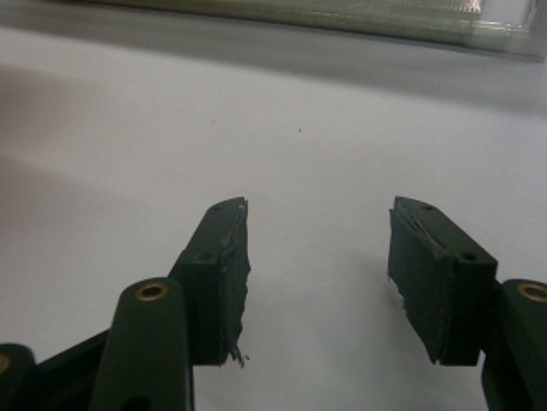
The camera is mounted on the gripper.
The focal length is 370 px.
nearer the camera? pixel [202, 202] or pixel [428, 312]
Of pixel [202, 202] and pixel [428, 312], the lower depth value goes to pixel [428, 312].
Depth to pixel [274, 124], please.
Relative to the camera, pixel [274, 124] sits at a depth of 167 mm.
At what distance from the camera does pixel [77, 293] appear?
Pixel [77, 293] sits 134 mm from the camera.
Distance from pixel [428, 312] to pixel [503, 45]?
In the real scene, pixel [503, 45] and pixel [428, 312] are separated by 151 mm, point to point.
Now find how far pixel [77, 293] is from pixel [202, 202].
The actual distance between pixel [202, 202] and pixel [77, 293] is close to 54 mm.
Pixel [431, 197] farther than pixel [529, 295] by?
In this image, pixel [431, 197] is behind pixel [529, 295] by roughly 71 mm.
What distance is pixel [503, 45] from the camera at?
The image puts pixel [503, 45] at a depth of 165 mm.
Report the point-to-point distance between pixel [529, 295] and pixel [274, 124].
The direct distance between pixel [529, 295] and pixel [274, 124] works out to 125 mm.
